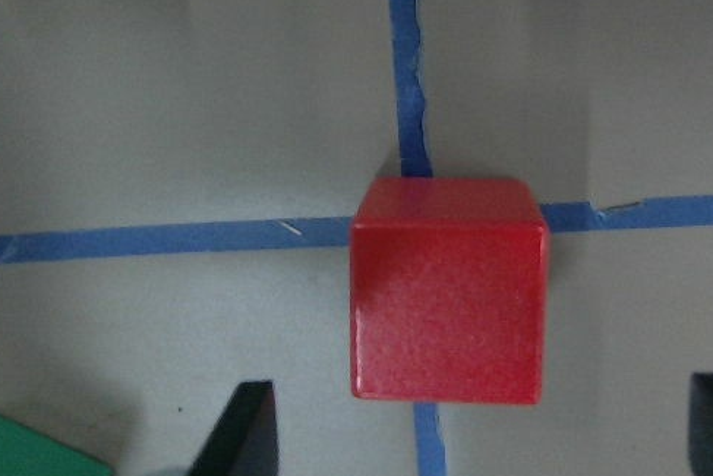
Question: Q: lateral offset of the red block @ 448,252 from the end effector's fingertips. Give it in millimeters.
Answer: 7mm left to line up with the red block @ 448,252.

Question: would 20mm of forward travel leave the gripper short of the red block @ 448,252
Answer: No.

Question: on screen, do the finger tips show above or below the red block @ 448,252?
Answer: The finger tips appear below the red block @ 448,252 in the picture.

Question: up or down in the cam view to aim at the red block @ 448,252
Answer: Head up to aim at the red block @ 448,252.

